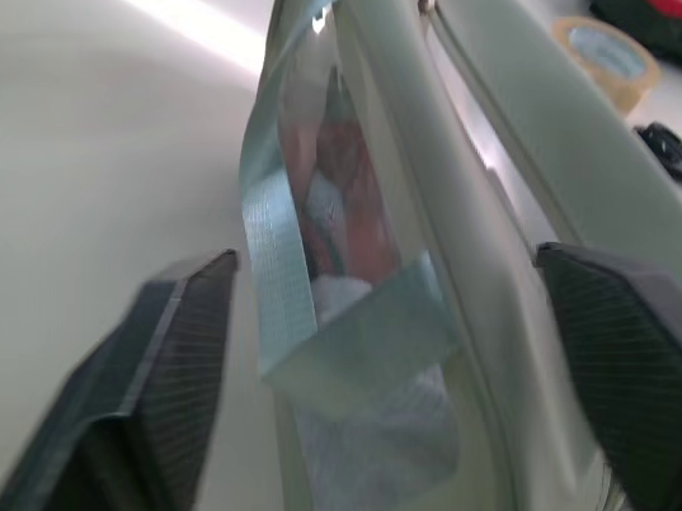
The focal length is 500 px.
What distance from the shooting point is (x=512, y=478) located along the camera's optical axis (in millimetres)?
83

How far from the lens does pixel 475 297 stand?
9.2 cm

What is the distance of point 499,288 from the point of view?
0.094 metres

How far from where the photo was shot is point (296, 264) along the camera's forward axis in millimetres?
154

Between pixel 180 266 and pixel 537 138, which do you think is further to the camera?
pixel 537 138

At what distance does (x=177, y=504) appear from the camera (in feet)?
0.222

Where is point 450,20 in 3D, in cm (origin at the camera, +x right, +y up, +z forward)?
(3.4, 7.3, 15.2)

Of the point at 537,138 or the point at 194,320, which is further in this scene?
the point at 537,138

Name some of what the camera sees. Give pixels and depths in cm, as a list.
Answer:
- pouch [446, 190]: 10.1 cm

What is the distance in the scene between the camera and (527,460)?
0.082 meters

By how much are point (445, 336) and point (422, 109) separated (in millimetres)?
49

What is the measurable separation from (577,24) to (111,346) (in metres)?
0.526

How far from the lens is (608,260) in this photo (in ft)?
0.269

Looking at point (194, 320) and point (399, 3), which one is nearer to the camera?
point (194, 320)

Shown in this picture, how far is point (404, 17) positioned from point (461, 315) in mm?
75

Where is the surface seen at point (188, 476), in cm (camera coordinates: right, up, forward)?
(-2.2, -3.1, 7.1)

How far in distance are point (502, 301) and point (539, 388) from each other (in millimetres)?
16

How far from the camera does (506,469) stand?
0.273 feet
